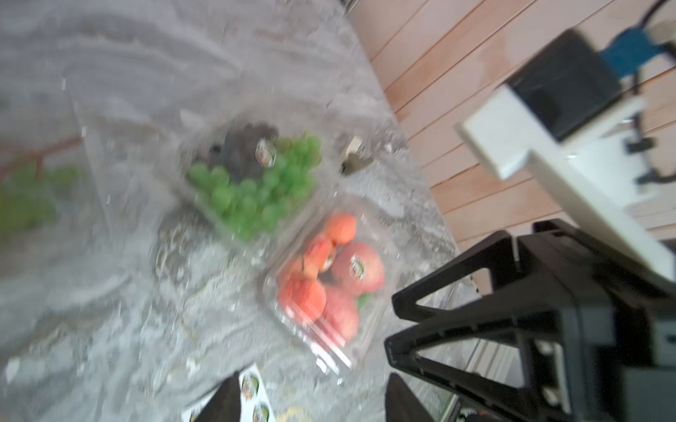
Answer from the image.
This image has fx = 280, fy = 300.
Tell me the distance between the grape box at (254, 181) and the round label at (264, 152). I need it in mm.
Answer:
29
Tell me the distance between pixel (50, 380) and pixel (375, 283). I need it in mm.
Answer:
290
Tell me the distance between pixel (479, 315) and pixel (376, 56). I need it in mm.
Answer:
651
